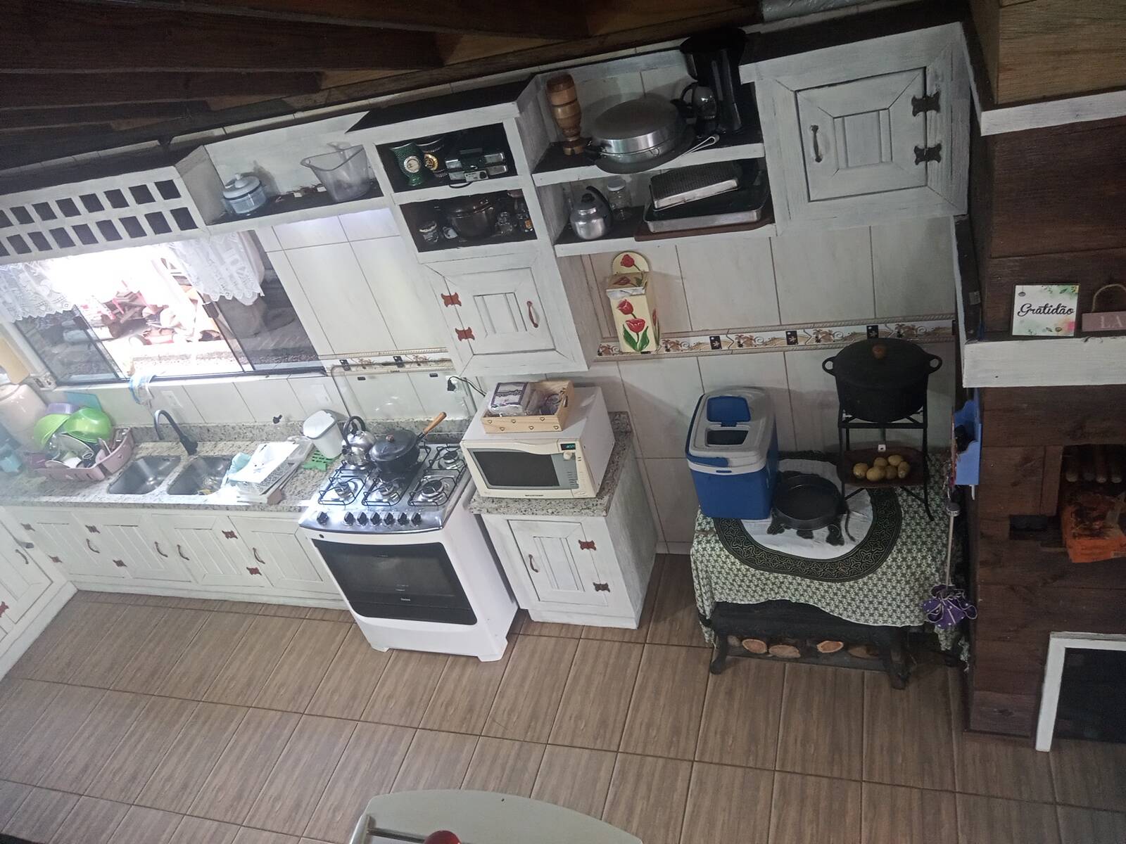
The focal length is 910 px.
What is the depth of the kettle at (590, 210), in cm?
328.7
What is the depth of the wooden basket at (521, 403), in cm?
396.7
